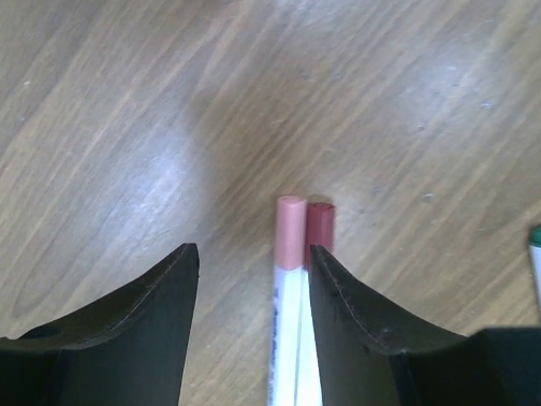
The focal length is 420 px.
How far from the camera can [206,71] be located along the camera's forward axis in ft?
0.548

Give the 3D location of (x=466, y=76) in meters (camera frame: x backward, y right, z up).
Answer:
(-0.170, 0.080, 0.052)

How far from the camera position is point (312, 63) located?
16.7 centimetres

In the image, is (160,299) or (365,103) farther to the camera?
(365,103)

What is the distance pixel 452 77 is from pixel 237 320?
14.3 centimetres

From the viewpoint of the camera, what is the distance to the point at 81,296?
19.5cm

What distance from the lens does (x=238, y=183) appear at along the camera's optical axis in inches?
7.12

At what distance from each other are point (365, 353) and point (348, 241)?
0.129 m

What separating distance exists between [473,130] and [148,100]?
0.447ft

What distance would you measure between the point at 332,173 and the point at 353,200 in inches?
0.62

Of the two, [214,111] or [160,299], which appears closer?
[160,299]

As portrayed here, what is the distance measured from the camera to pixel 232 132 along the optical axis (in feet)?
0.572

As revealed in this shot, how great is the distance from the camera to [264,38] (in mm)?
164

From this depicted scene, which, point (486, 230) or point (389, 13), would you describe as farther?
point (486, 230)

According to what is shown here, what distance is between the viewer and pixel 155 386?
9.5 centimetres

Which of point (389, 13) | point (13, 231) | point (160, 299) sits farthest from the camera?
point (13, 231)

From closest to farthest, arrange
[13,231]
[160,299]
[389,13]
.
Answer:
[160,299]
[389,13]
[13,231]

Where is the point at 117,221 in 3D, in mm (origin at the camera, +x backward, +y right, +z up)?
(-185, -67, -8)

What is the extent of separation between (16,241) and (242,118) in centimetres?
11.5

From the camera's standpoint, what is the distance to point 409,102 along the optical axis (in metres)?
0.173

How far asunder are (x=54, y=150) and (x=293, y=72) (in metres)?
0.105

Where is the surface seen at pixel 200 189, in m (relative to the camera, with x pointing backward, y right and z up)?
(-0.181, -0.030, 0.006)

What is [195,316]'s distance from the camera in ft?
0.656
